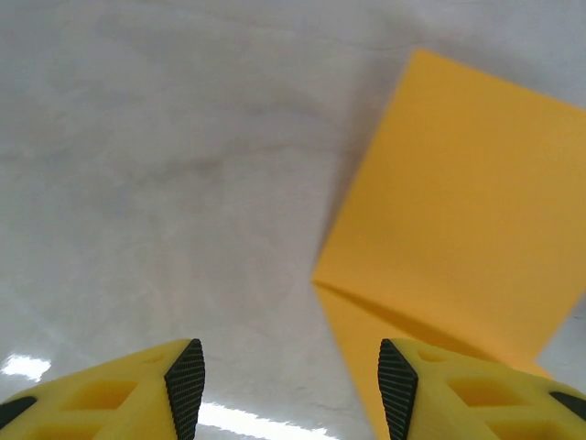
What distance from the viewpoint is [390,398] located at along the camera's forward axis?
84mm

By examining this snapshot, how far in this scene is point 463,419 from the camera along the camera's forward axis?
55 millimetres

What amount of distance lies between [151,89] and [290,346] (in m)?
0.115

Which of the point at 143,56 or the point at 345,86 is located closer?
the point at 143,56

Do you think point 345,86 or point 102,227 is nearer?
point 102,227

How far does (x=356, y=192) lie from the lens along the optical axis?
0.154 m

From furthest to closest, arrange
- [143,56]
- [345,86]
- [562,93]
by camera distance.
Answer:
[562,93], [345,86], [143,56]

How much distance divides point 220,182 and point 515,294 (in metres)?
0.134

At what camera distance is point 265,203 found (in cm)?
14.4

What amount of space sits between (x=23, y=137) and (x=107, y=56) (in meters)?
0.040

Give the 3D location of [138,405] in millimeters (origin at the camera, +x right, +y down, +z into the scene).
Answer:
(-25, 31, 60)

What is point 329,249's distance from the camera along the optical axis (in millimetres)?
153

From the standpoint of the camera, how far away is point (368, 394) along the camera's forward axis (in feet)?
0.538

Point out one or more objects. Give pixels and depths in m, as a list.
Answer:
- paper plane (454, 202): 0.153 m

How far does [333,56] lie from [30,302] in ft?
0.482

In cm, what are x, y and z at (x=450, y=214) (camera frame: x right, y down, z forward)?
(7.0, -0.3, 15.4)

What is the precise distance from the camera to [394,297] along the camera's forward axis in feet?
0.518

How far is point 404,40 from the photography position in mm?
155
